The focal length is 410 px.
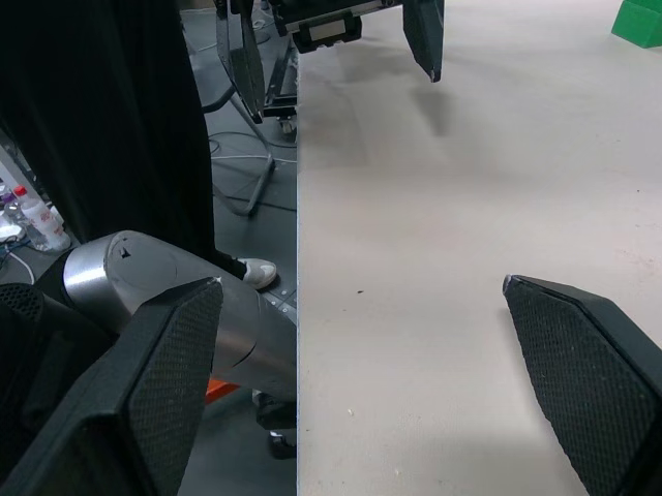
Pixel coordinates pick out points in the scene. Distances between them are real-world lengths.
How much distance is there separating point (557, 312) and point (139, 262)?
30.2 cm

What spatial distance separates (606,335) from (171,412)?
75 millimetres

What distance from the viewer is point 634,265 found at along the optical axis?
123 millimetres

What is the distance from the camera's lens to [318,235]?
0.474ft

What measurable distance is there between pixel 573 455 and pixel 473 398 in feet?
0.083

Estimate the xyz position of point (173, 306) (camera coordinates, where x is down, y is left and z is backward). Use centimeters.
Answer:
(1.1, 2.9, -7.8)

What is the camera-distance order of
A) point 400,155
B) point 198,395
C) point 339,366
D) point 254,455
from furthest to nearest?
point 254,455 > point 400,155 > point 339,366 > point 198,395

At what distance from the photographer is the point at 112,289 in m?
0.294

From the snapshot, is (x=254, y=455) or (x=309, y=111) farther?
(x=254, y=455)

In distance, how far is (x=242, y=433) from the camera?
0.864m

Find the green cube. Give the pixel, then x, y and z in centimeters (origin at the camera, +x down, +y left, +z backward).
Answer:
[641, 23], at (-13.1, -18.4, -23.6)

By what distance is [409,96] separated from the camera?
21.6 centimetres

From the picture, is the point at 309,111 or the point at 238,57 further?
the point at 309,111

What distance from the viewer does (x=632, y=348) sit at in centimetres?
6.5

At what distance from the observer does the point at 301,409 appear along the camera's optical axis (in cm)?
10.0

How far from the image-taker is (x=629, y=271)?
0.121 m

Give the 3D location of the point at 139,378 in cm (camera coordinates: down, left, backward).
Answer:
(2.0, 2.8, -6.1)
